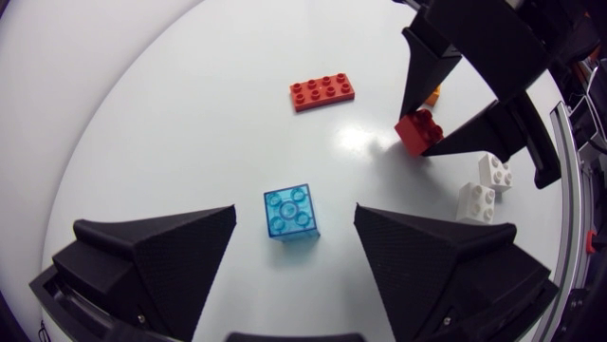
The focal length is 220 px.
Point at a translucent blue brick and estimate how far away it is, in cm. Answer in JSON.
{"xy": [289, 210], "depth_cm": 13.5}
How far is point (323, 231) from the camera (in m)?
0.16
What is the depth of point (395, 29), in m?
0.26
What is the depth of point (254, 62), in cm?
27.1
